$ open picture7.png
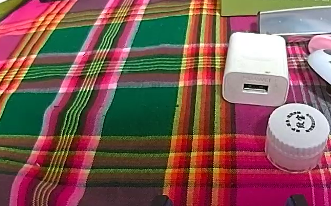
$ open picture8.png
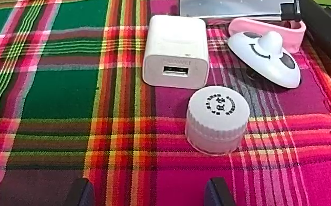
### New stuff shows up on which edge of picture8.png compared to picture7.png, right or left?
right

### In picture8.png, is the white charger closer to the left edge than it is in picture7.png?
yes

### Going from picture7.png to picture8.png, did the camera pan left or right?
right

